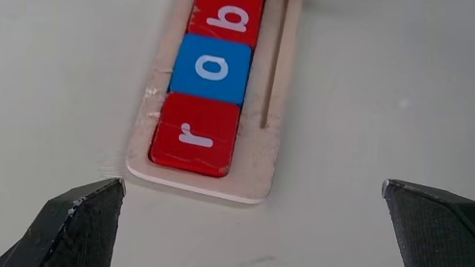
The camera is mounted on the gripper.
Operator: the blue block at column 212, row 66, width
(in meters)
Robot: 0.029m.
Operator: If I'm looking through this camera, how far away is the blue block at column 212, row 66, in meters?
Robot: 0.156m.
